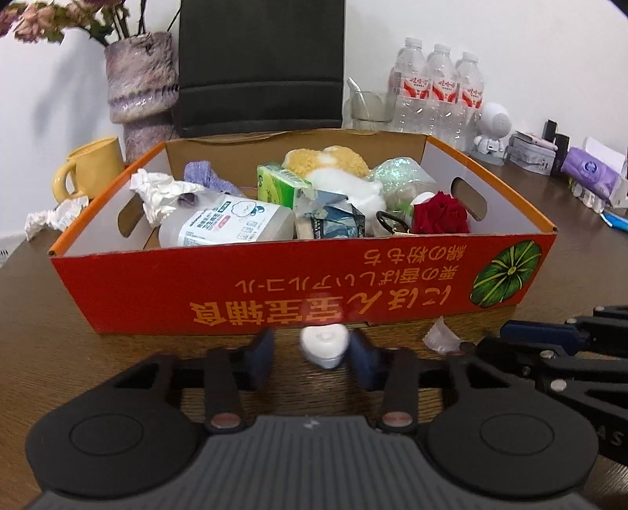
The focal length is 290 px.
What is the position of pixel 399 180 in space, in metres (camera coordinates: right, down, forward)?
(0.078, -0.075, 0.252)

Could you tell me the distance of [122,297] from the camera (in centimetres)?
14.3

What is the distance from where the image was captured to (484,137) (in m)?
0.514

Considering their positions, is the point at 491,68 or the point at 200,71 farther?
the point at 491,68

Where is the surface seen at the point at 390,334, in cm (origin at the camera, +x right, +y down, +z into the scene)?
(4.9, 4.5, 17.8)

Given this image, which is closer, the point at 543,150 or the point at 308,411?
the point at 308,411

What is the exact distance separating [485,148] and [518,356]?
0.573 metres

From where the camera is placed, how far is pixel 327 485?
4.1 centimetres

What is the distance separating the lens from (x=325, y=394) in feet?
0.480

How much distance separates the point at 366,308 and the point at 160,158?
276 mm

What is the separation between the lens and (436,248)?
0.469 ft

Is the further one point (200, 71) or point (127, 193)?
point (200, 71)

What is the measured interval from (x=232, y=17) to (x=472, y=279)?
456 millimetres

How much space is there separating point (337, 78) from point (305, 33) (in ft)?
0.290

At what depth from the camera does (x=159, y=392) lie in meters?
0.068

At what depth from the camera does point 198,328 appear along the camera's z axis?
16.6 centimetres

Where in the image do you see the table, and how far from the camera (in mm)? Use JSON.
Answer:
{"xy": [79, 361], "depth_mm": 147}

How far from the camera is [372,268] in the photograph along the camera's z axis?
0.483 feet

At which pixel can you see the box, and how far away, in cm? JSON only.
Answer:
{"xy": [275, 283], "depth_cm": 14.6}
